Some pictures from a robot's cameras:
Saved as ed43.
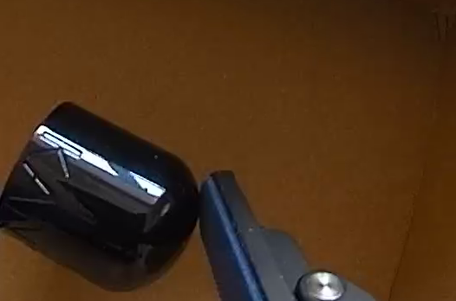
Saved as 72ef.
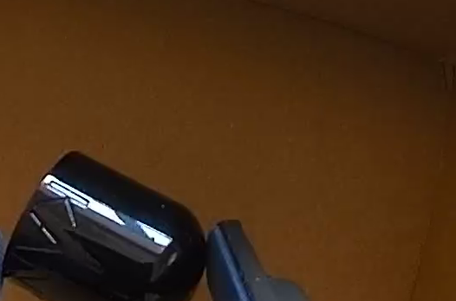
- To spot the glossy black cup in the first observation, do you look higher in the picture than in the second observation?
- yes
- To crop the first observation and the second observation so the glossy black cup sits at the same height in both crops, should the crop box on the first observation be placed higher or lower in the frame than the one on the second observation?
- higher
